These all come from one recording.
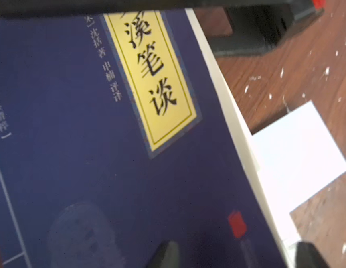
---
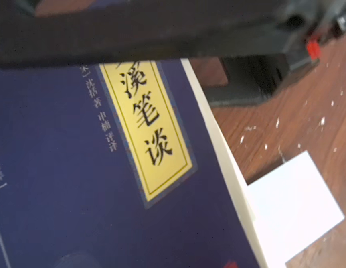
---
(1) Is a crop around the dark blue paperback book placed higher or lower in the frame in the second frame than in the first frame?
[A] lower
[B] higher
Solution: [A] lower
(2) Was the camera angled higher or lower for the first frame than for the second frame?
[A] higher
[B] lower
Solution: [B] lower
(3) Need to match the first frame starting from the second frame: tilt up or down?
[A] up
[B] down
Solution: [B] down
